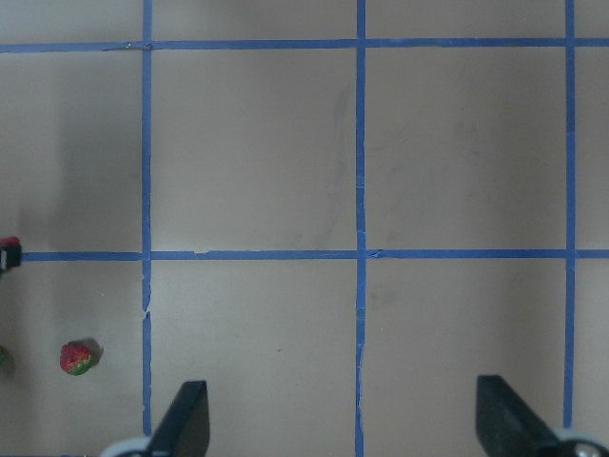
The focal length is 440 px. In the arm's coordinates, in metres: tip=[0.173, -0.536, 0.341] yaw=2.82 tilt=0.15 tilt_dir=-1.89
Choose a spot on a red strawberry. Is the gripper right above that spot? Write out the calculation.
Red strawberry: pixel (77, 357)
Spot straight below the gripper: (320, 295)
Offset right in the picture ≈ -0.267 m
Offset up in the picture ≈ -0.059 m
Picture right, in the arm's axes = (cos(yaw), sin(yaw)) = (cos(2.82), sin(2.82)) = (-0.949, 0.316)
Picture up, in the arm's axes = (-sin(yaw), cos(yaw)) = (-0.316, -0.949)
Move = offset right · picture right + offset up · picture up = -0.267 · (-0.949, 0.316) + (-0.059) · (-0.316, -0.949) = (0.272, -0.028) m
Goal = tip + move = (0.173, -0.536) + (0.272, -0.028) = (0.445, -0.564) m
Distance to move = √(0.272² + (-0.028)²) = 0.273 m
Lined up (within 0.02 m)? 0.273 ≥ 0.02, so no
